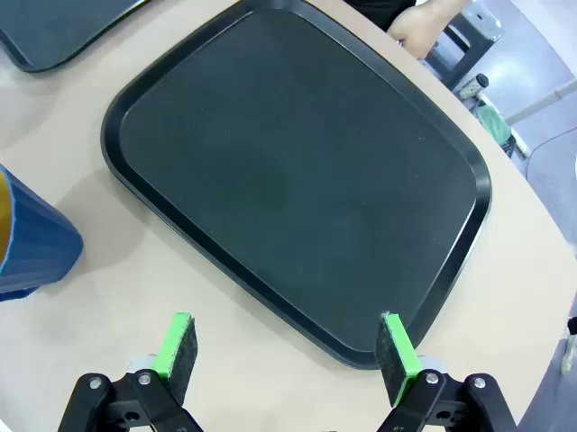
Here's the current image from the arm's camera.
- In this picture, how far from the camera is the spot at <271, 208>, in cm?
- 26.6 cm.
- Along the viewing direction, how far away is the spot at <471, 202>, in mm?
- 313 mm.
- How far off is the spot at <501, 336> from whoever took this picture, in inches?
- 12.0 in.
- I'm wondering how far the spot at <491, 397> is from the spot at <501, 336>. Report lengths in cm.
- 30.8 cm.
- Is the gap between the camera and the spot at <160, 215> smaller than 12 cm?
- No.
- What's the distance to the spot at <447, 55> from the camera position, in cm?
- 139.2 cm.
